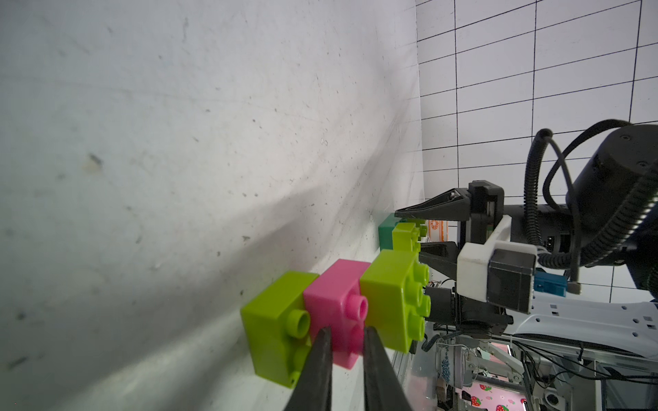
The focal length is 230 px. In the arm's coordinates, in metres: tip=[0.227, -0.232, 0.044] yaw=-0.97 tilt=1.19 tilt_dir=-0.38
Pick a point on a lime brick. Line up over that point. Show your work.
Lime brick: at (277, 320)
Spot straight below the gripper: (336, 336)
Error right in the picture ≈ -0.020 m
Error up in the picture ≈ 0.010 m
Picture right, in the arm's axes = (cos(yaw), sin(yaw)) = (cos(-0.97), sin(-0.97)) = (0.565, -0.825)
Picture up, in the arm's axes = (-sin(yaw), cos(yaw)) = (0.825, 0.565)
Move = error right × picture right + error up × picture up = -0.020 × (0.565, -0.825) + 0.010 × (0.825, 0.565) = (-0.003, 0.022) m
Target = tip + move = (0.227, -0.232) + (-0.003, 0.022) = (0.224, -0.210) m
Distance to move = √((-0.003)² + 0.022²) = 0.022 m
Lined up already (within 0.02 m)? 0.022 ≥ 0.02, so no
